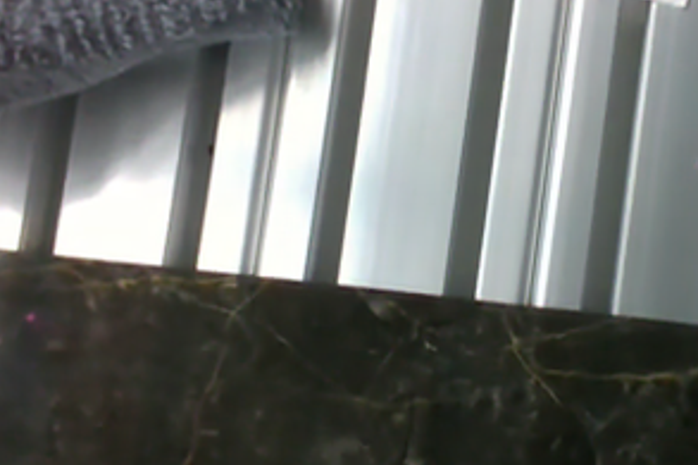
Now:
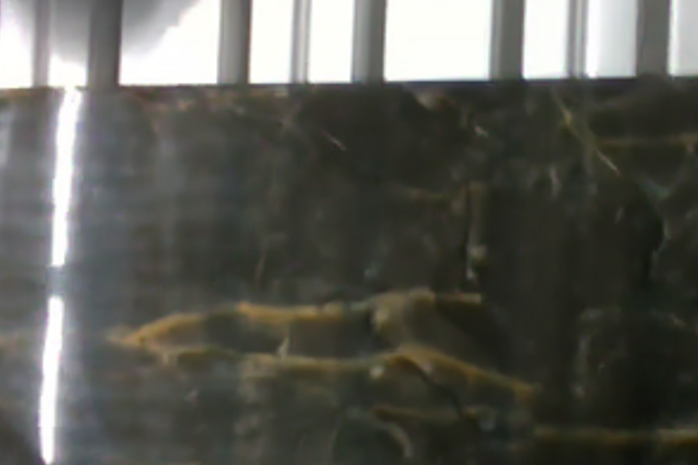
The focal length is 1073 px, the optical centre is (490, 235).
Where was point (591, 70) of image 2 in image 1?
[540, 301]
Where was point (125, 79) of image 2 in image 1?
[60, 250]
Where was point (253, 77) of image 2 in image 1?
[201, 265]
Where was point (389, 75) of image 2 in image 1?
[343, 279]
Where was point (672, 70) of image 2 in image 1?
[615, 311]
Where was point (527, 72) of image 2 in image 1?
[480, 294]
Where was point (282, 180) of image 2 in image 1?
[221, 373]
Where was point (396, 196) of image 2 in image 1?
[338, 403]
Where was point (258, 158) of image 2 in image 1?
[198, 349]
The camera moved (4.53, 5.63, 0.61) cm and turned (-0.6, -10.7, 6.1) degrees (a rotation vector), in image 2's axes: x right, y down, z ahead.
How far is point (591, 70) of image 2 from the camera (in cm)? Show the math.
Same point in image 1: (540, 301)
Lens distortion: small
Without the rotation = (540, 301) rotated by (0.6, 10.7, -6.1) degrees = (751, 275)
Shift in y = 275 - 70 = 205 px
Pixels from centre = 275 - 235 = 40 px
Depth = (focal length * move down - pixels from centre * move ahead) / shift = (1073 * 5.63 - 40 * 0.61) / 205 = (6040.99 - 24.4) / 205 = 6016.59 / 205 = 29.3 cm
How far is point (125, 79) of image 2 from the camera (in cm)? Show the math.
Same point in image 1: (60, 250)
Lens distortion: small
Without the rotation = (60, 250) rotated by (0.6, 10.7, -6.1) degrees = (282, 271)
Shift in y = 271 - 79 = 192 px
Pixels from centre = 271 - 235 = 36 px
Depth = (focal length * move down - pixels from centre * move ahead) / shift = (1073 * 5.63 - 36 * 0.61) / 192 = (6040.99 - 21.96) / 192 = 6019.03 / 192 = 31.3 cm
